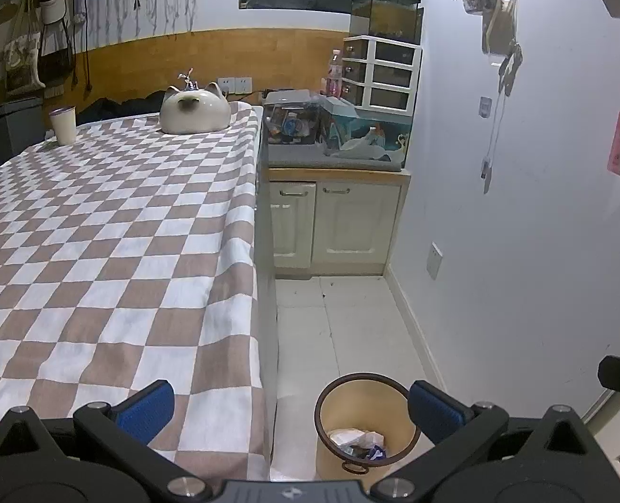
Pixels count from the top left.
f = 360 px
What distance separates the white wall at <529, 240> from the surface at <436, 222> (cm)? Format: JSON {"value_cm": 47.0}
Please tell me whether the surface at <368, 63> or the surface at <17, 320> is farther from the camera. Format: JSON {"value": "surface at <368, 63>"}
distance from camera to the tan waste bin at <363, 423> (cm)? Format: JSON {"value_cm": 86.6}
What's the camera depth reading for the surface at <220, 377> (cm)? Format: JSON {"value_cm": 19.6}
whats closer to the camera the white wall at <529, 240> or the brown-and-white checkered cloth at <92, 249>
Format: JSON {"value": "brown-and-white checkered cloth"}
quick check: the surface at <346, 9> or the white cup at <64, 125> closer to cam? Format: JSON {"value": "white cup at <64, 125>"}
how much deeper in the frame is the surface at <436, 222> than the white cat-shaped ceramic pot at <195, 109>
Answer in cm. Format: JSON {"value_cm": 39.4}
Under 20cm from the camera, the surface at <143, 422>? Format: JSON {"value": true}
